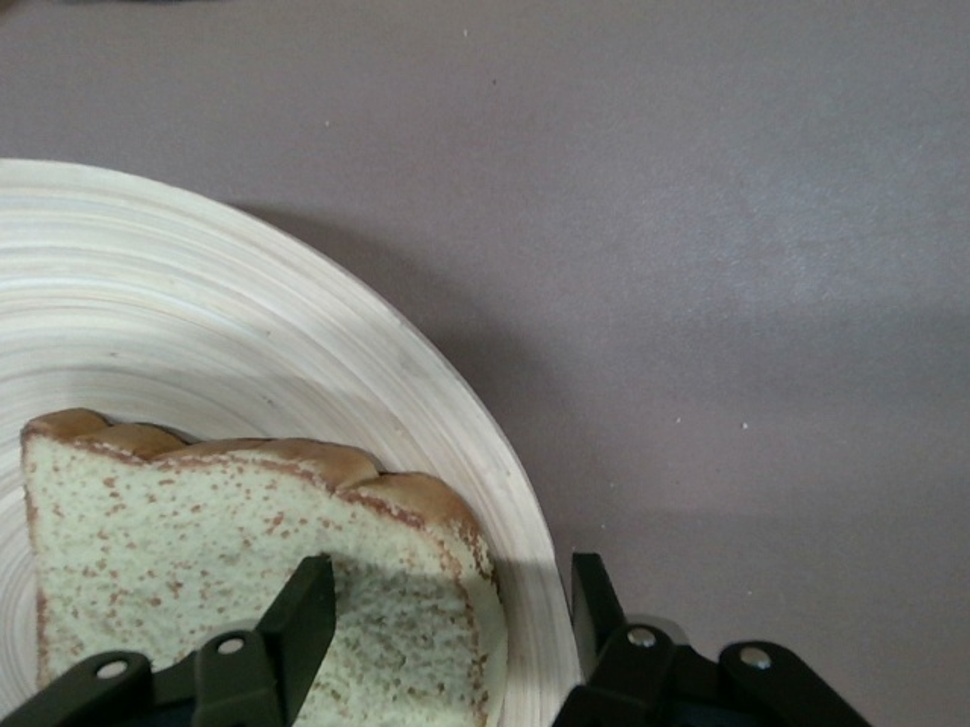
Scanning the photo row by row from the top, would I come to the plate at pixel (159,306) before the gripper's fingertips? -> Yes.
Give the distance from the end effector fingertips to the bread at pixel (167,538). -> Around 7.8 centimetres to the bread.
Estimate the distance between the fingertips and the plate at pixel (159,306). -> Estimated at 11.1 centimetres.
